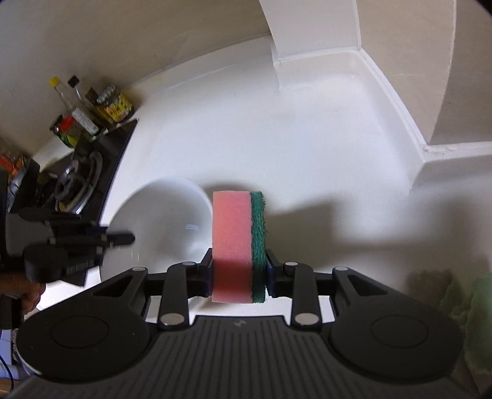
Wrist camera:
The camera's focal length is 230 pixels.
In the real world, how wide is the sponge?
Answer:
0.028 metres
I'd like to know which is nearer the camera: the bowl or the sponge.
Answer:
the sponge
Give me a length estimate for the sponge.
Answer:
0.062 metres
